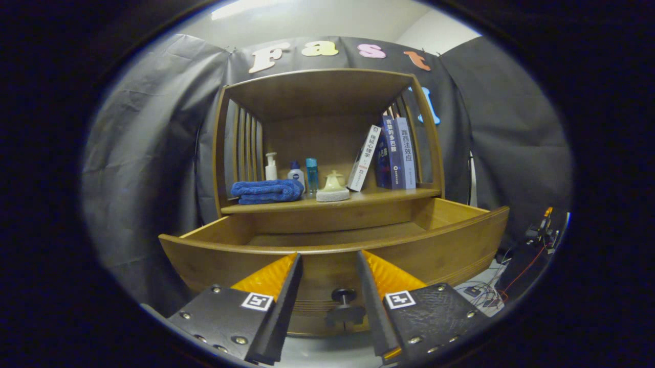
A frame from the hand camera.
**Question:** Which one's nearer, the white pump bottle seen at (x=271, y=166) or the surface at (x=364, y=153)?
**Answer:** Looks like the surface at (x=364, y=153).

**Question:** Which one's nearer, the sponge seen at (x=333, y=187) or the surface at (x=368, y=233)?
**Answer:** Looks like the sponge seen at (x=333, y=187).

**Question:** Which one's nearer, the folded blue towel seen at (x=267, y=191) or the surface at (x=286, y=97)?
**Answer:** Looks like the folded blue towel seen at (x=267, y=191).

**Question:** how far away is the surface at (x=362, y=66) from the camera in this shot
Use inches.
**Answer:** 28.2 inches.

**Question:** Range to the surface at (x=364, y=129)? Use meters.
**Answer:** It's 0.671 meters away.

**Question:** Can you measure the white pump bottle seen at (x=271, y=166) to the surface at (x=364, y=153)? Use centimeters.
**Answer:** About 33.9 centimeters.

